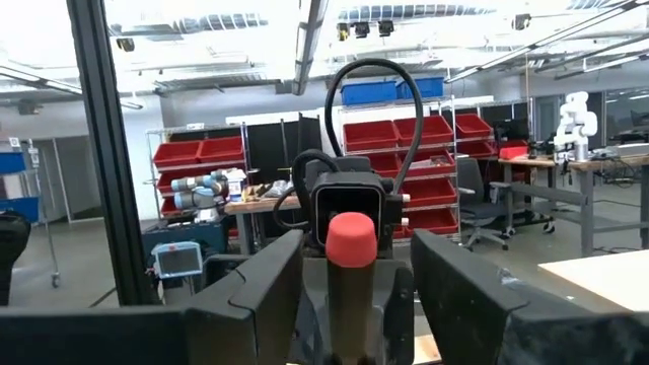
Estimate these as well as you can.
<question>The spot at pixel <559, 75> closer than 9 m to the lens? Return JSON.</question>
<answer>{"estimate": true}</answer>
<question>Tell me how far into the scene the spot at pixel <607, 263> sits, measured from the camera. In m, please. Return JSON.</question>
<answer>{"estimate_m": 1.3}</answer>
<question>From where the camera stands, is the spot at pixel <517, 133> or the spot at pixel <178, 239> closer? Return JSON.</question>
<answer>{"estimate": "spot at pixel <178, 239>"}</answer>
